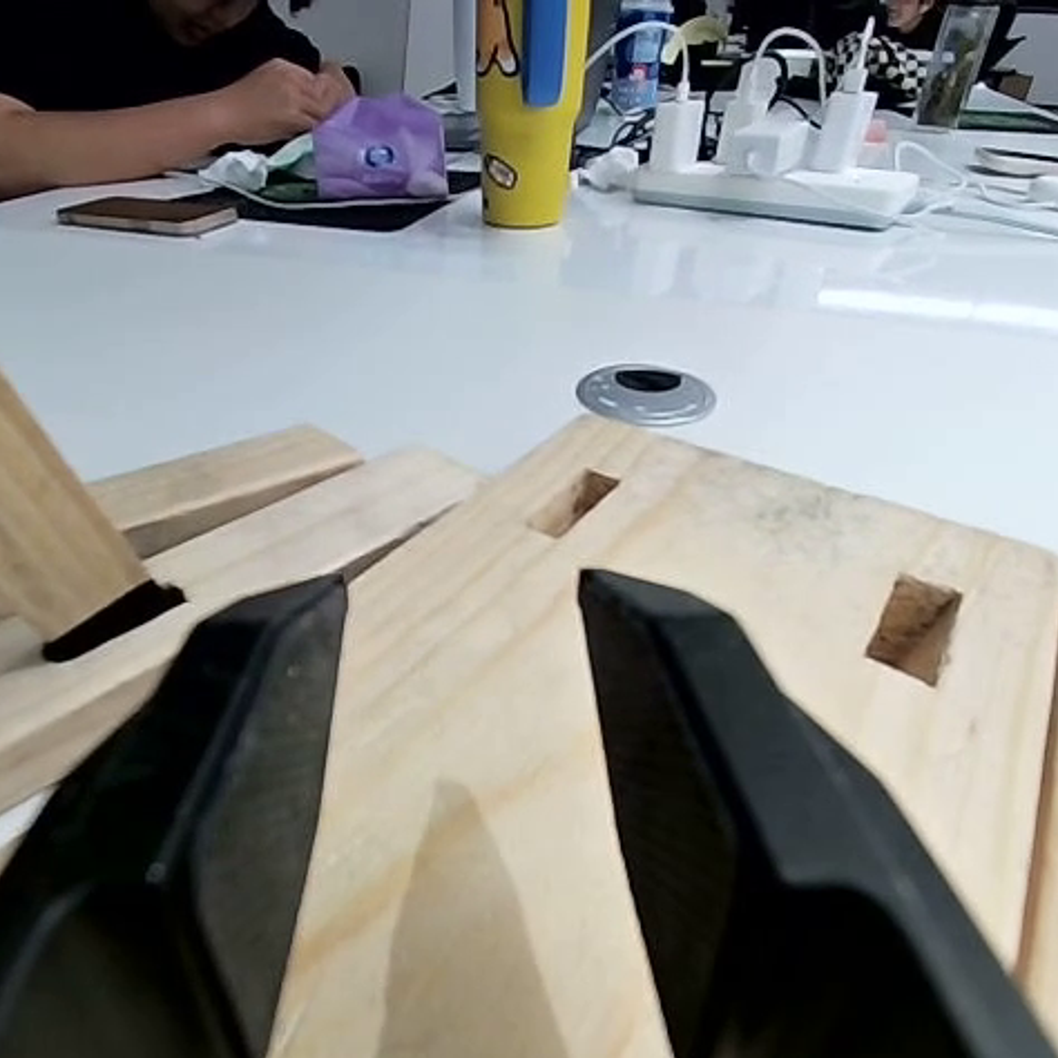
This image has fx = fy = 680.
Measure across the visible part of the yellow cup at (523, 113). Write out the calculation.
True size ≈ 7.5 cm
Edge pixels: (478, 113), (576, 113)
Apparent size = 576 - 478 = 98 px
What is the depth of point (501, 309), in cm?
39.1
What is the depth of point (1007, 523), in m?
0.22
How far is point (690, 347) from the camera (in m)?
0.34
